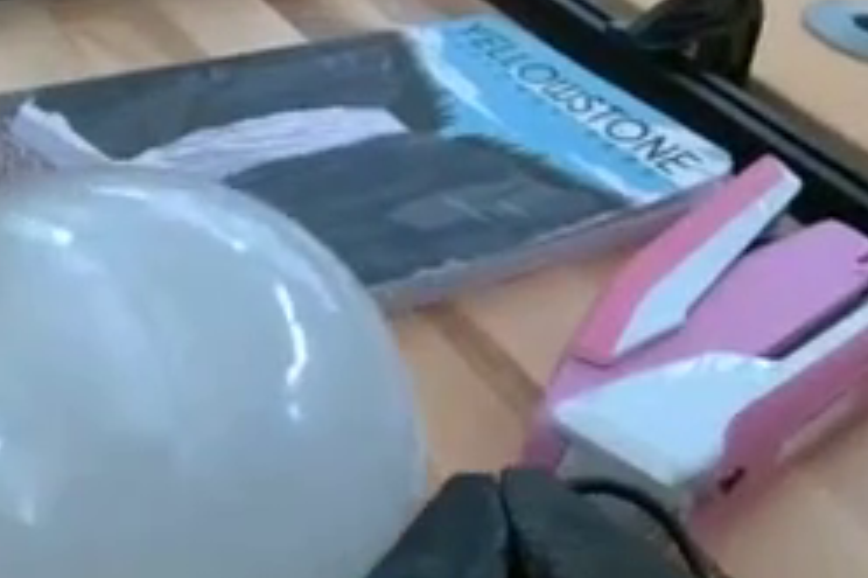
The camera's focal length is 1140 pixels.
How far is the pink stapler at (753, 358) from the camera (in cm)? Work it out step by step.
Real size ~ 7.0 cm
Opposite edges: (659, 235), (814, 438)
Size in pixels = sqrt((814 - 659)**2 + (438 - 235)**2) = 255 px
Distance from the camera = focal length * real size / size in pixels = 1140 * 7.0 / 255 = 31.3 cm
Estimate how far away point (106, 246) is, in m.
0.111
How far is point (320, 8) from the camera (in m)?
0.478
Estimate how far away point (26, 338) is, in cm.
10.3
